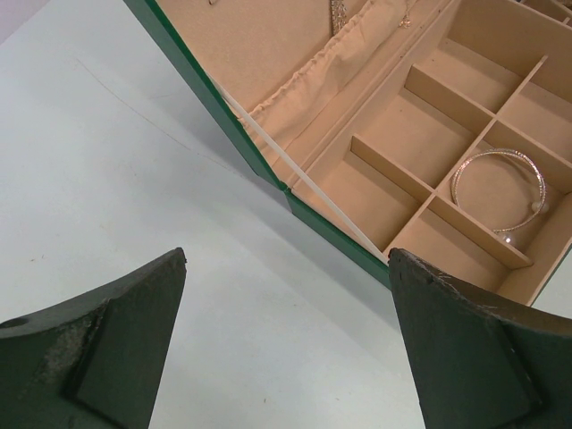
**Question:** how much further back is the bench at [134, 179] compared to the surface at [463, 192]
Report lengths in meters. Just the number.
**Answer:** 0.051

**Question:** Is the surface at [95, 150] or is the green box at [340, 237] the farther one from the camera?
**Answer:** surface at [95, 150]

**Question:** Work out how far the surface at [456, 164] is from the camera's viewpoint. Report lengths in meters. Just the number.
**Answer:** 0.266

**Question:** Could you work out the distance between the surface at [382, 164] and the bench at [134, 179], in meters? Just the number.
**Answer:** 0.229

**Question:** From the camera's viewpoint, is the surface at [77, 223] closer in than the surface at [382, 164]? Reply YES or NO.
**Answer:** NO

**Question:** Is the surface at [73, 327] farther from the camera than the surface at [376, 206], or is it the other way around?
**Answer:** surface at [376, 206]

